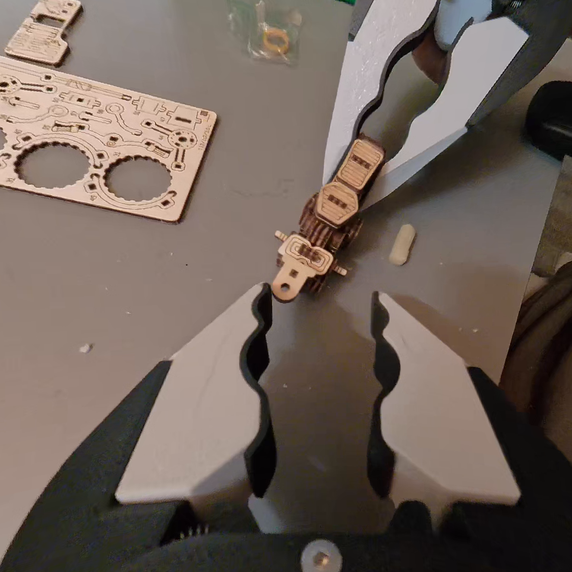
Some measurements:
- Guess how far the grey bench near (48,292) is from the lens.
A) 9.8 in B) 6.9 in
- B) 6.9 in
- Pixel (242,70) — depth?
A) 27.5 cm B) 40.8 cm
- A) 27.5 cm
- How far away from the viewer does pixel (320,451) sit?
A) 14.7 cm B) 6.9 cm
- A) 14.7 cm
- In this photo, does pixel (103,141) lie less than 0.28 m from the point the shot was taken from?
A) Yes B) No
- A) Yes
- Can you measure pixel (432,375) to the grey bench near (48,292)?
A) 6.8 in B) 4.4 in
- A) 6.8 in
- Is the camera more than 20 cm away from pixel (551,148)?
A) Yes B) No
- A) Yes
